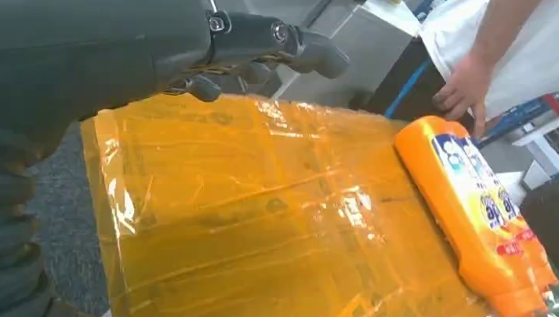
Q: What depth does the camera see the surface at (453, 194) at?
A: 17.2 inches
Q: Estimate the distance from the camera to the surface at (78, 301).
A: 30.0 inches
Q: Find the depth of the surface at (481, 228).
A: 16.1 inches
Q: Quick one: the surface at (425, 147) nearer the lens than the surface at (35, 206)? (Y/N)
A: Y
